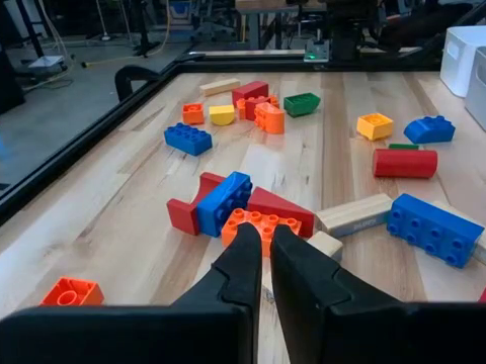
Would the red cylinder at (397, 162) get closer to the centre if the camera's view shifted right?
yes
If this photo were placed immediately to the left of another photo, would the red cylinder at (397, 162) be closer to the join than to this photo's outer edge?
yes
